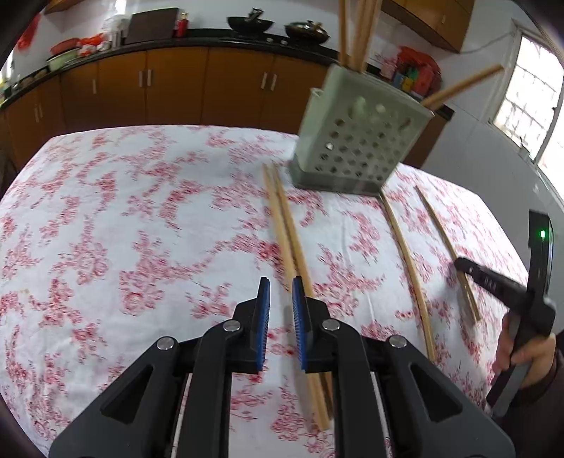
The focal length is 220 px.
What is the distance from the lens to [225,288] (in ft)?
0.48

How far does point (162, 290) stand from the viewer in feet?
0.43

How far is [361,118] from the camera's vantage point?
0.18m

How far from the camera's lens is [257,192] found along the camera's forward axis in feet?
0.72

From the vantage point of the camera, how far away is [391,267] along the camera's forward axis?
7.74 inches

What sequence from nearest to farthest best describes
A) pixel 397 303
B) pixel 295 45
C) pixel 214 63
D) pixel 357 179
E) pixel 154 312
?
pixel 154 312 → pixel 397 303 → pixel 357 179 → pixel 214 63 → pixel 295 45

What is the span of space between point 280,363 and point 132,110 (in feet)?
4.97

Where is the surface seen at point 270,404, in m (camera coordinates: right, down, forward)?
(-0.007, 0.106, 0.099)

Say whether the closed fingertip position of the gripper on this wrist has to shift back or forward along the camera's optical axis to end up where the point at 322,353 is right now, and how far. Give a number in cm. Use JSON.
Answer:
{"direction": "back", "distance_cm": 6.2}

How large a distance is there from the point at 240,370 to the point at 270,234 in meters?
0.13

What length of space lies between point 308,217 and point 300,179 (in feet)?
0.16

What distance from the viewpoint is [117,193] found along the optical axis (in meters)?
0.17

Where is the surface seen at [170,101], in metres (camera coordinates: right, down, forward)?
(-0.665, -0.765, 1.014)

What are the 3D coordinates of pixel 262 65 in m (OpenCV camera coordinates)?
(-0.105, -0.922, 0.965)

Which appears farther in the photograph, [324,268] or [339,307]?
[324,268]

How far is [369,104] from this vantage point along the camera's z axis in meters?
0.17

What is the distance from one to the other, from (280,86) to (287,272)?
4.168 ft

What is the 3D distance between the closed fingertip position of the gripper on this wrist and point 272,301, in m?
0.03

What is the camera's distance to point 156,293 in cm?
12.8

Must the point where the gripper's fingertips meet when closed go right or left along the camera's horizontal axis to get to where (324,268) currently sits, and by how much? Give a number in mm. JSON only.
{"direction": "right", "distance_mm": 37}

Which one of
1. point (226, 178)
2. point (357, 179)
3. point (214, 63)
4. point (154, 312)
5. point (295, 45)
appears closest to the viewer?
point (154, 312)

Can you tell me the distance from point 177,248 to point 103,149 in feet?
0.70

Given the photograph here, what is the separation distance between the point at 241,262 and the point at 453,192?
1.836 feet

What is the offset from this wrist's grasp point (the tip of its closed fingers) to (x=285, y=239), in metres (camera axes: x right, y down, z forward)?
(0.004, -0.026, 0.054)

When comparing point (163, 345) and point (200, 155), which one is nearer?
point (163, 345)

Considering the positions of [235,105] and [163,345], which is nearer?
[163,345]

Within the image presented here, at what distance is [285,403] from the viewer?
4.01 inches
